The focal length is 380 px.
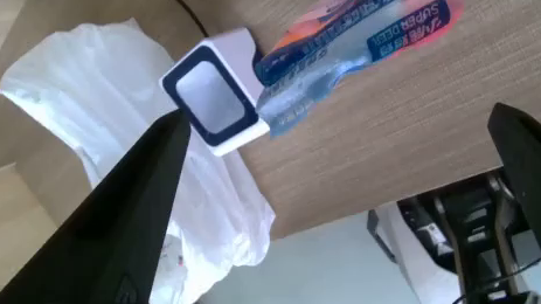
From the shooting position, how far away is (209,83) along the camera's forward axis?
38.2cm

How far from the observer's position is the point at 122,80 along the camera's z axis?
0.409 metres

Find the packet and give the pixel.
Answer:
[366, 25]

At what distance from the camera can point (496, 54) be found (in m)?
0.281

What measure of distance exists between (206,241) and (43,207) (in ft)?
1.855

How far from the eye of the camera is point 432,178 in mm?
349

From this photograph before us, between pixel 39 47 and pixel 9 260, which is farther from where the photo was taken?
pixel 9 260

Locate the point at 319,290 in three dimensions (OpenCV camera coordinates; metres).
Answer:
(0.205, 0.569, 1.579)

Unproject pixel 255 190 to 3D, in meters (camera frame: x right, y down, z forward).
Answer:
(-0.017, 0.046, 0.472)

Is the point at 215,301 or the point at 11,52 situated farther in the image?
the point at 215,301

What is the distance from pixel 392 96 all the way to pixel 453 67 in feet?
0.194

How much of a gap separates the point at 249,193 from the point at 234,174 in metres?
0.030

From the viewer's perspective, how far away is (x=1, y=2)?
536 mm

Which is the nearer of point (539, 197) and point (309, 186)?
point (539, 197)

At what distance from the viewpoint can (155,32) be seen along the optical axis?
0.473 m

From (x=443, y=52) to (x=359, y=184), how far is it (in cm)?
15.7

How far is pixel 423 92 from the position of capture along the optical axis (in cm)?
32.3

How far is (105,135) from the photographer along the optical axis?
1.250 ft
